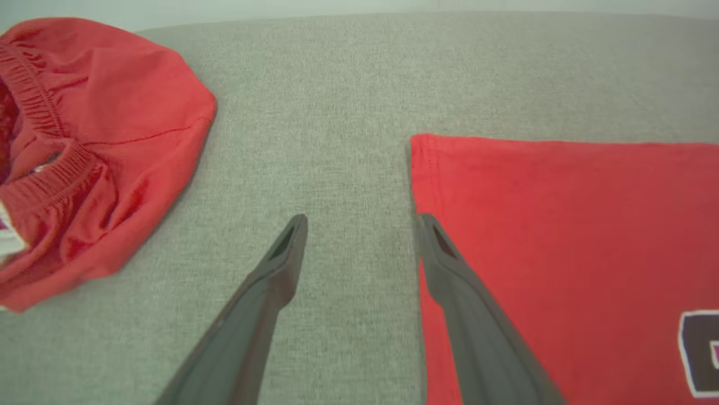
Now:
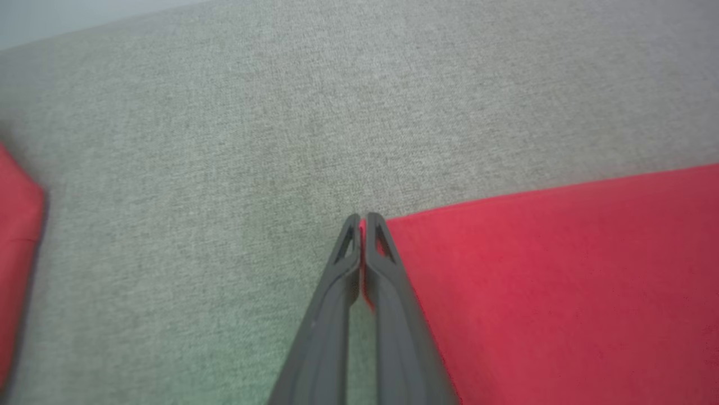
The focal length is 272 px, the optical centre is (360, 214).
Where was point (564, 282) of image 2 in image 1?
[500, 182]
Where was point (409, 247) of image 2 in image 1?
[414, 153]
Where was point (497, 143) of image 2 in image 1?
[476, 112]
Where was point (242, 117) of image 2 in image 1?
[332, 80]
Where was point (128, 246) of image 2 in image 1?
[262, 132]
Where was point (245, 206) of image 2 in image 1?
[328, 122]
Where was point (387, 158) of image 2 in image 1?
[410, 111]
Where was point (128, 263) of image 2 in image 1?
[260, 140]
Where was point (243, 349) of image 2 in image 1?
[317, 187]
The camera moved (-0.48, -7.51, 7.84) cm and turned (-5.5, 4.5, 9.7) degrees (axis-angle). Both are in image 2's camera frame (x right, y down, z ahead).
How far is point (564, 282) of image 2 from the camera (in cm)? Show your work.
Match in image 1: (500, 182)
Lens distortion: small
With the camera's turn undone = (500, 182) rotated by (5.5, -4.5, -9.7) degrees = (467, 136)
Shift in y = 136 − 282 = -146 px
Pixels from centre = 136 − 214 = -78 px
Depth = (focal length × move down − pixels from centre × move ahead) / shift = (272 × (-7.51) − (-78) × 7.84) / (-146) = (-2042.72 − (-611.52)) / (-146) = -1431.2 / (-146) = 9.8 cm
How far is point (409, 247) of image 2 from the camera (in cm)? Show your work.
Match in image 1: (414, 153)
Lens distortion: small
With the camera's turn undone = (414, 153) rotated by (5.5, -4.5, -9.7) degrees = (380, 119)
Shift in y = 119 − 247 = -128 px
Pixels from centre = 119 − 214 = -95 px
Depth = (focal length × move down − pixels from centre × move ahead) / shift = (272 × (-7.51) − (-95) × 7.84) / (-128) = (-2042.72 − (-744.8)) / (-128) = -1297.92 / (-128) = 10.1 cm
